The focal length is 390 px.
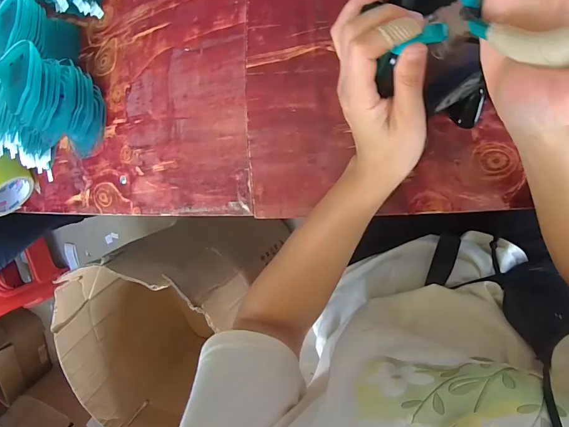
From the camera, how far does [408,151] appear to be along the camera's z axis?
25.4cm

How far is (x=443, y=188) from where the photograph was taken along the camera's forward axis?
1.088 feet

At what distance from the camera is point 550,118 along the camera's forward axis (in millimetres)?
129

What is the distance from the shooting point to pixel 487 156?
0.310 m

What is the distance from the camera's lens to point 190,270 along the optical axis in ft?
2.309

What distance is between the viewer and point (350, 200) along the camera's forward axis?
303 millimetres

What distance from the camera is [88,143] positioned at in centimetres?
43.2

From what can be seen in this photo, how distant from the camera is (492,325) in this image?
12.63 inches

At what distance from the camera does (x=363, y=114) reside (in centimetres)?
23.9

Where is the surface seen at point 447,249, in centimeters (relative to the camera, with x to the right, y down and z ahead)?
(17.7, 4.2, 39.7)
